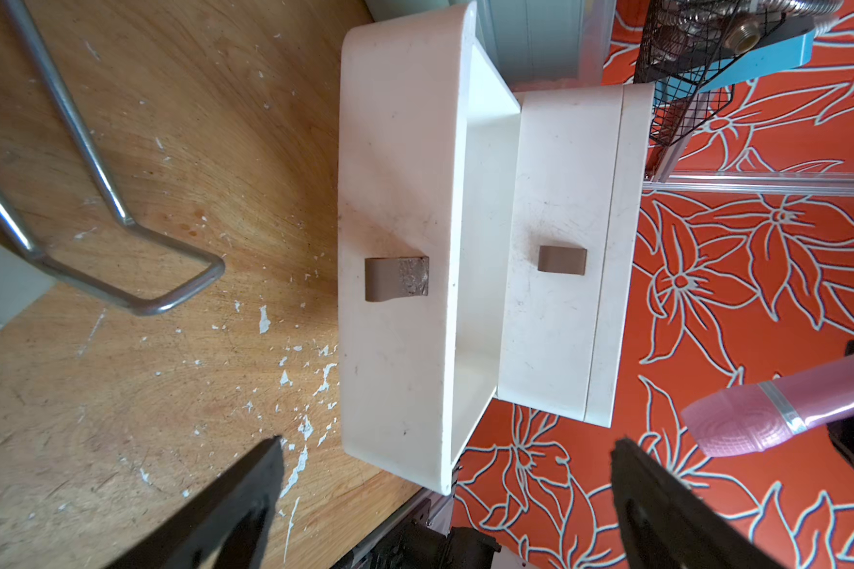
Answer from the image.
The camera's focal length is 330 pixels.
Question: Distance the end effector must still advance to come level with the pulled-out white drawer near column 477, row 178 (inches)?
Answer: 9.2 inches

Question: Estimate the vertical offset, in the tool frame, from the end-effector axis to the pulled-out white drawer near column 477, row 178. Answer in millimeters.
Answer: up: 24 millimeters

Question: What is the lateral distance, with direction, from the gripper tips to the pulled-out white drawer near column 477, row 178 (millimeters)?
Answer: right: 33 millimeters

